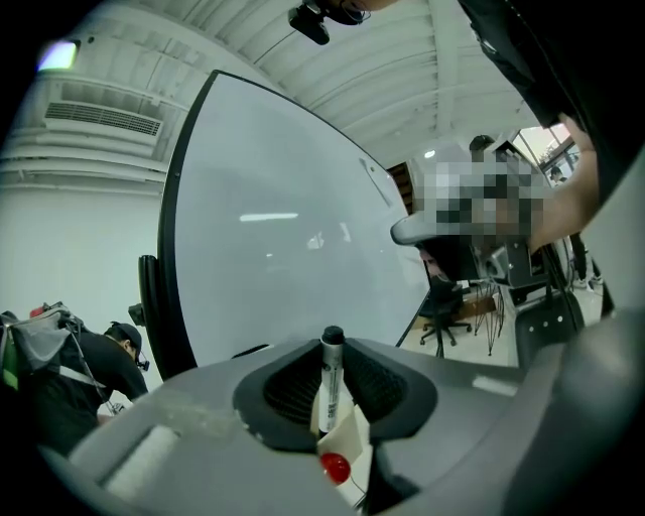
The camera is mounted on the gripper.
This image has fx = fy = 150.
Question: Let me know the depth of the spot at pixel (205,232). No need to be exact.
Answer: About 0.15 m from the camera.

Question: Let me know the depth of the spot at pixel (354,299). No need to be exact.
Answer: About 0.31 m from the camera.

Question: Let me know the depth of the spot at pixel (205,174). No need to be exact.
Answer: About 0.16 m from the camera.

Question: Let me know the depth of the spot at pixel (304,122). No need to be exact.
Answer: About 0.37 m from the camera.

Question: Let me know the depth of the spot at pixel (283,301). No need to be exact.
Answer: About 0.20 m from the camera.

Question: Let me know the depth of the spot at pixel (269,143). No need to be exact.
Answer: About 0.26 m from the camera.

